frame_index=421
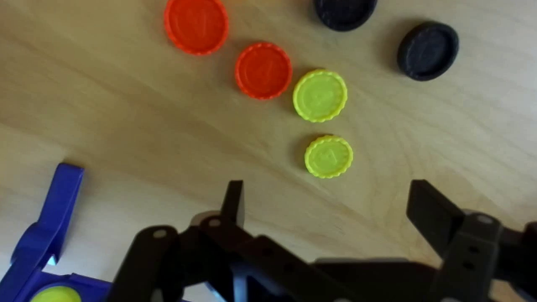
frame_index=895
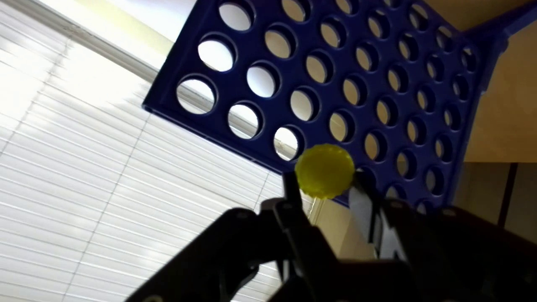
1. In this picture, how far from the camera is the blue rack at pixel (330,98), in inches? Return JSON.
{"estimate_in": 9.3}
